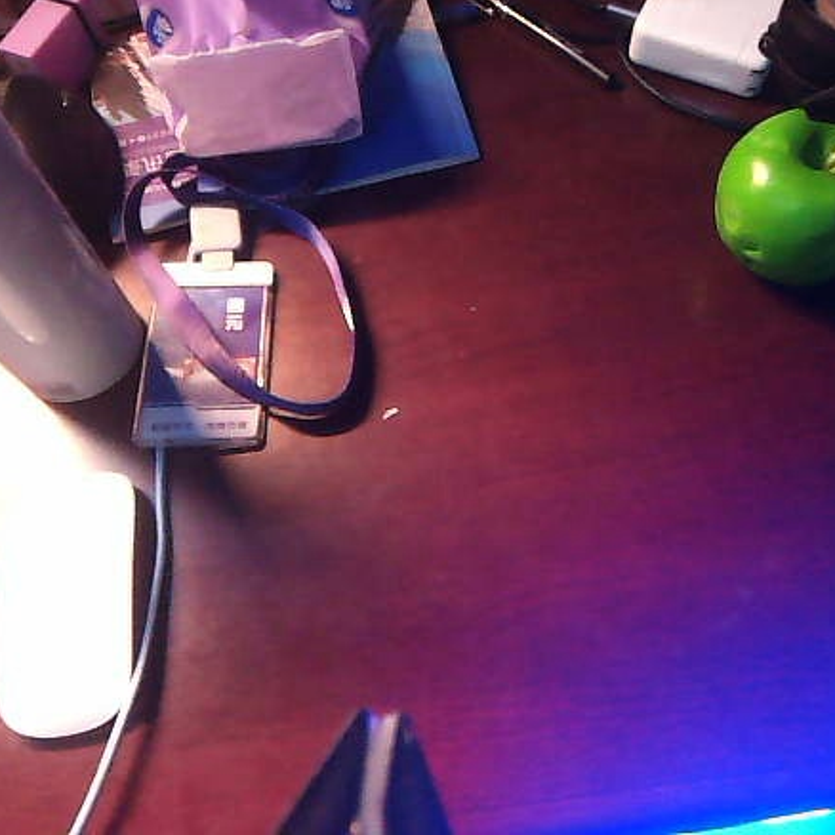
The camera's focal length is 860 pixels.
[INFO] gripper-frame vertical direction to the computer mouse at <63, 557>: Down
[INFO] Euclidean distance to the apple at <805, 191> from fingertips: 35.3 centimeters
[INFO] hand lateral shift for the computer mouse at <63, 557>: Left 16.7 centimeters
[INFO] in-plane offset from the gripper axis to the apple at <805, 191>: Right 15.7 centimeters, then down 3.4 centimeters
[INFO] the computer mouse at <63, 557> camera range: 37.8 centimeters
